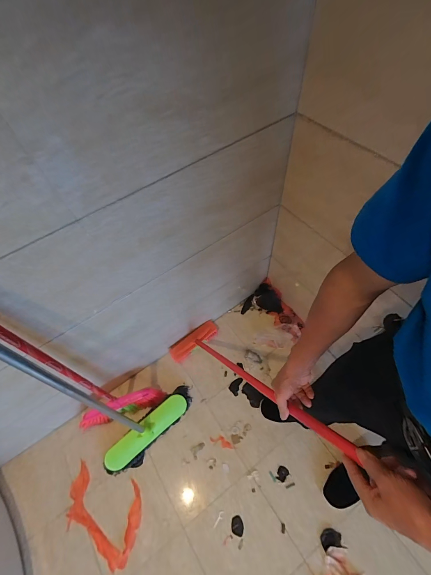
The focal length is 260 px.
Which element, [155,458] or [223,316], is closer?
[155,458]

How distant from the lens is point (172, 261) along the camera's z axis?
772 millimetres

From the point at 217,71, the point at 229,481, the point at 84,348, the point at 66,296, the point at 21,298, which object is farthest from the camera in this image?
the point at 229,481

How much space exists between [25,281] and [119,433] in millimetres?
798

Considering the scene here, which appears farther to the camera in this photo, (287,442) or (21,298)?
(287,442)

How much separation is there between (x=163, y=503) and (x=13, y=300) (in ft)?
2.943

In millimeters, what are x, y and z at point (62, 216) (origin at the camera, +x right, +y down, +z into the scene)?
(-284, -132, 476)

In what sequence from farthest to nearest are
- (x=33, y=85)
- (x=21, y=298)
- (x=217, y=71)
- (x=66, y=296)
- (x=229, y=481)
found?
(x=229, y=481)
(x=66, y=296)
(x=21, y=298)
(x=217, y=71)
(x=33, y=85)

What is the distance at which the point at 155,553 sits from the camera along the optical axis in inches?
34.39

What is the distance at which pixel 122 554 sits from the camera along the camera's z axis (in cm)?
86.8

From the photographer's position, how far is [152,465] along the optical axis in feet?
3.231

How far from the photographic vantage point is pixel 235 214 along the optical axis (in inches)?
31.22

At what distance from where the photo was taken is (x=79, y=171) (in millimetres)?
446

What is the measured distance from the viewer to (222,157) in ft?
1.967

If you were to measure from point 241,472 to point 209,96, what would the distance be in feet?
3.857

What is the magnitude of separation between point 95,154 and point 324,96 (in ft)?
1.469

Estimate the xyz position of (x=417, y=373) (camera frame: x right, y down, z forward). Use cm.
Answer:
(22.7, 9.7, 28.7)

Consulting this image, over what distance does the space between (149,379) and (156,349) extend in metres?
0.141

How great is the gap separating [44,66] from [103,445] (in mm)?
1173

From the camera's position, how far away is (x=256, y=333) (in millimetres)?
1253

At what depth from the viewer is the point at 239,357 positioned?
1197mm

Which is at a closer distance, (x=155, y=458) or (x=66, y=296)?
(x=66, y=296)

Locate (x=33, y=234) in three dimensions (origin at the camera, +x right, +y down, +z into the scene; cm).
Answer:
(-33.1, -9.7, 46.7)
